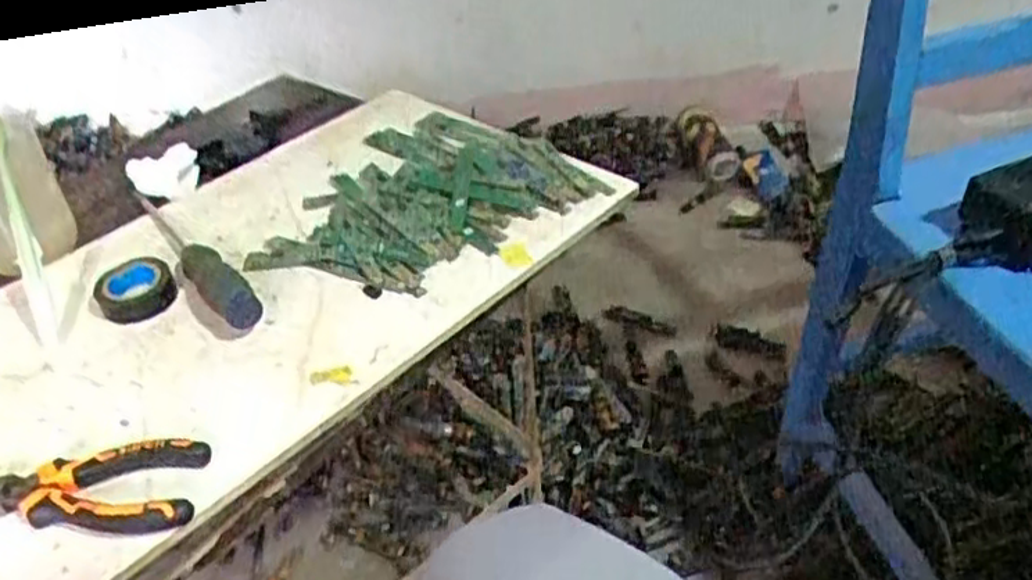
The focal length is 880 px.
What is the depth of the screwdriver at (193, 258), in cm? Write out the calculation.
Opposite edges: (133, 192), (259, 320)
True span across the view: about 13.9 cm
Span in pixels = sqrt((259 - 133)^2 + (320 - 192)^2) = 180 px
Distance from the camera = focal length * true span / span in pixels = 880 * 13.9 / 180 = 68.0 cm
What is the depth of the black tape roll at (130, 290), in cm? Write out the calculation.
Opposite edges: (100, 309), (172, 272)
True span across the view: about 5.9 cm
Span in pixels = sqrt((172 - 100)^2 + (309 - 272)^2) = 81 px
Distance from the camera = focal length * true span / span in pixels = 880 * 5.9 / 81 = 64.1 cm
